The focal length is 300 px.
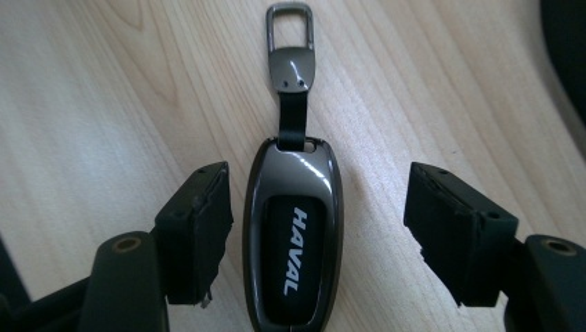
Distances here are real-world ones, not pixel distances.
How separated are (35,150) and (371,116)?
157mm

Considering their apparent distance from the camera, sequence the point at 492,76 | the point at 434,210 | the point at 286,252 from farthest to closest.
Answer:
the point at 492,76, the point at 286,252, the point at 434,210

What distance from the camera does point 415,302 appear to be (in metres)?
0.138

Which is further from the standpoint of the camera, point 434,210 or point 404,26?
point 404,26

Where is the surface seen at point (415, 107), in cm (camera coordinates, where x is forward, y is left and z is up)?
(14.0, -5.7, 2.7)

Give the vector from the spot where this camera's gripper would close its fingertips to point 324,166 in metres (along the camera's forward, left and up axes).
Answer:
(0.007, -0.004, 0.006)

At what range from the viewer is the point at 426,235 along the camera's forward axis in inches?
3.37

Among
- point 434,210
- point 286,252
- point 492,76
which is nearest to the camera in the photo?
point 434,210

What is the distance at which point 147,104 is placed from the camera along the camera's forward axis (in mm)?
139

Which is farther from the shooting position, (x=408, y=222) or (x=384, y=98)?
(x=384, y=98)

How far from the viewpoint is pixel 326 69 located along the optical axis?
140mm

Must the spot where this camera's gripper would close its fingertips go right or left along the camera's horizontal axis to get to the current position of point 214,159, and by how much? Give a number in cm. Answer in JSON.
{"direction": "left", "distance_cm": 4.5}

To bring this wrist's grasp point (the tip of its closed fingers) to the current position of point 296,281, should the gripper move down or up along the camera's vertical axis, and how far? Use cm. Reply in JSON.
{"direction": "down", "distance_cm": 4.0}

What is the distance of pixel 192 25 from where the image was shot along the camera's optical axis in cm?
14.0

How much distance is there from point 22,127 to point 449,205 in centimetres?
17.9

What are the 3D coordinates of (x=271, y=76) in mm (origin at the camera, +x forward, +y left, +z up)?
(130, 9, 39)

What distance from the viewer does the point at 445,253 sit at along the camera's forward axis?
0.251 ft

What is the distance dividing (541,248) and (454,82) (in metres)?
0.099

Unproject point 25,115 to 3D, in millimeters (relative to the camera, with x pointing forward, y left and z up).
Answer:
(139, 124, 23)

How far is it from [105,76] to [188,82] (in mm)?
39

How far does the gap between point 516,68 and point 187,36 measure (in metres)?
0.155

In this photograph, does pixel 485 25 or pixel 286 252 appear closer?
pixel 286 252

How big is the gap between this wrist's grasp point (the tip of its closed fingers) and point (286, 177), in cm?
1.3

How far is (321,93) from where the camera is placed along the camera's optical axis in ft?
0.458

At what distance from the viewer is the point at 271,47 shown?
0.136 metres

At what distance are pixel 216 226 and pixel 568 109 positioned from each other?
6.58 inches

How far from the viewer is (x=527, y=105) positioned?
5.52 inches
